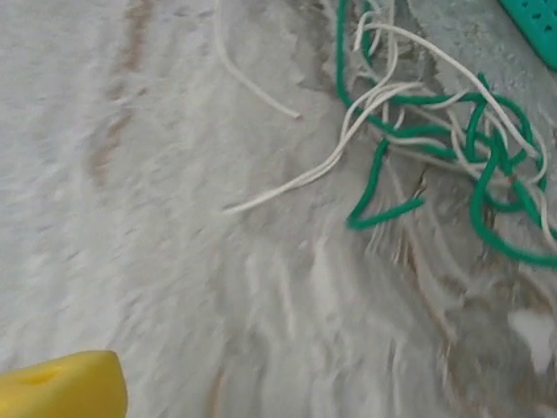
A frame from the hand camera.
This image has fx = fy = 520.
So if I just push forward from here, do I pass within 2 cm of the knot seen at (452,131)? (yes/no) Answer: No
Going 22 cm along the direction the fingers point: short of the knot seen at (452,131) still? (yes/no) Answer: No
